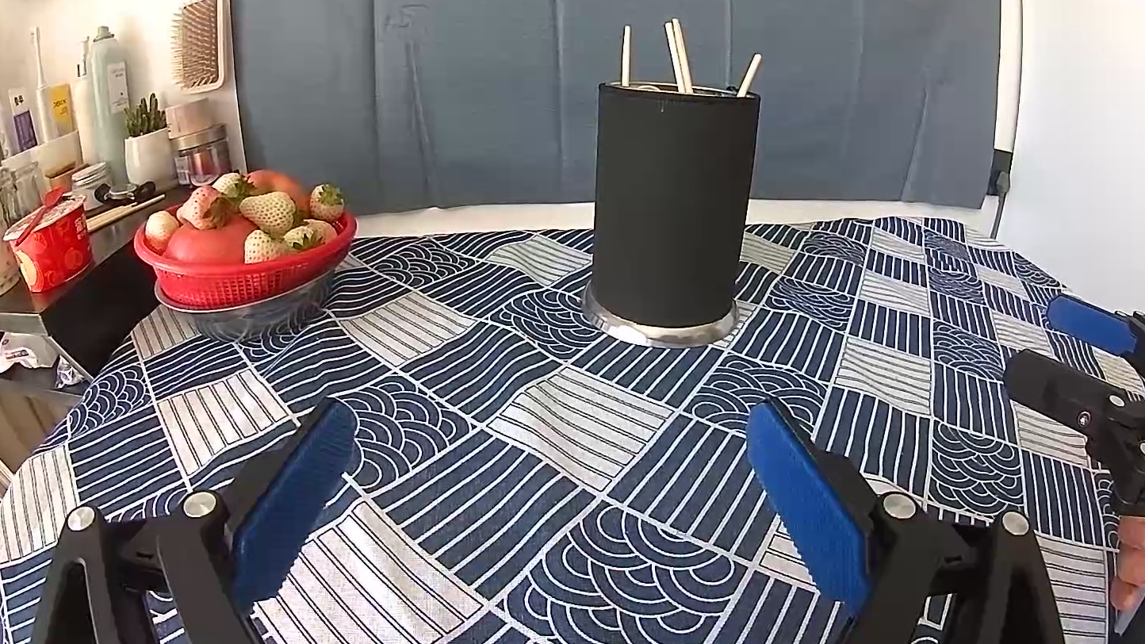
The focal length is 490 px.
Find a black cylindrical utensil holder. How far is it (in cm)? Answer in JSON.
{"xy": [668, 205], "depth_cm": 28.2}
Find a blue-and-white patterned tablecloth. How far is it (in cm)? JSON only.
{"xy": [517, 462], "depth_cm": 22.0}
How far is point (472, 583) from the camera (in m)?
0.16
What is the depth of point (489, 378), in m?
0.28
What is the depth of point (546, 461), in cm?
22.0
